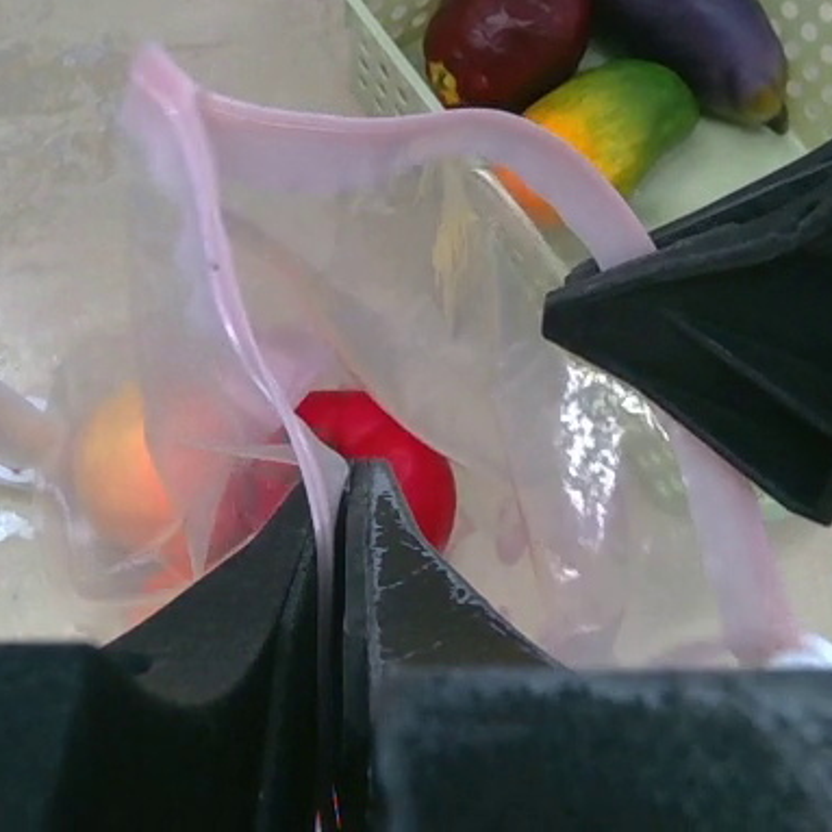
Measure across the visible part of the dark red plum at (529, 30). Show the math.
Actual size ≈ 7.7 cm
Edges: (426, 30), (589, 30)
Apparent size = 589 − 426 = 163 px
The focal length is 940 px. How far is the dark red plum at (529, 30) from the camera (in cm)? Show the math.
Distance from the camera = focal length × actual size ÷ apparent size = 940 × 7.7 ÷ 163 = 44.4 cm
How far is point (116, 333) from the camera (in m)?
0.420
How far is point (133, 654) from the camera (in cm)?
7.3
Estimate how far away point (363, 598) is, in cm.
9.0
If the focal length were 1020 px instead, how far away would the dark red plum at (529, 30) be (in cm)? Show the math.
Distance from the camera = focal length × actual size ÷ apparent size = 1020 × 7.7 ÷ 163 = 48.2 cm
